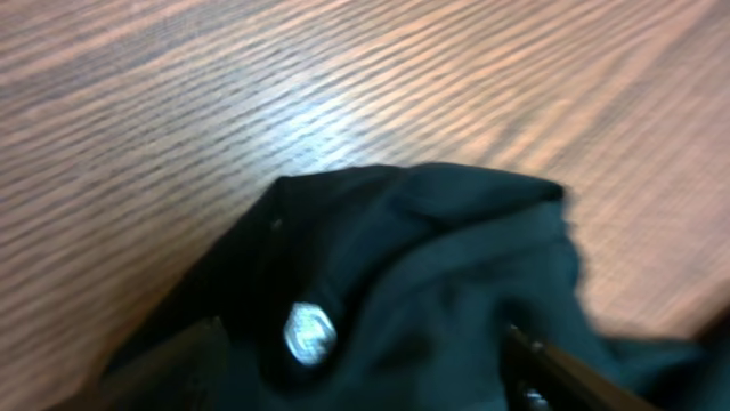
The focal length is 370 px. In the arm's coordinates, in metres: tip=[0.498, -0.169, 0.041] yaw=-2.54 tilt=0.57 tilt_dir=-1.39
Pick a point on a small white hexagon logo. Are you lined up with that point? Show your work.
Small white hexagon logo: at (309, 335)
Going straight down, the gripper lands at: (336, 306)
Gap right in the picture ~ -0.010 m
Gap up in the picture ~ -0.009 m
Picture right, in the arm's axes = (cos(yaw), sin(yaw)) = (cos(-2.54), sin(-2.54)) = (-0.824, -0.566)
Picture up, in the arm's axes = (-sin(yaw), cos(yaw)) = (0.566, -0.824)
Move = gap right * picture right + gap up * picture up = -0.010 * (-0.824, -0.566) + (-0.009) * (0.566, -0.824) = (0.003, 0.013) m
Target = tip + move = (0.498, -0.169) + (0.003, 0.013) = (0.501, -0.156) m
Distance to move = sqrt(0.003**2 + 0.013**2) = 0.013 m
Lined up (within 0.02 m)? 0.013 < 0.02, so yes
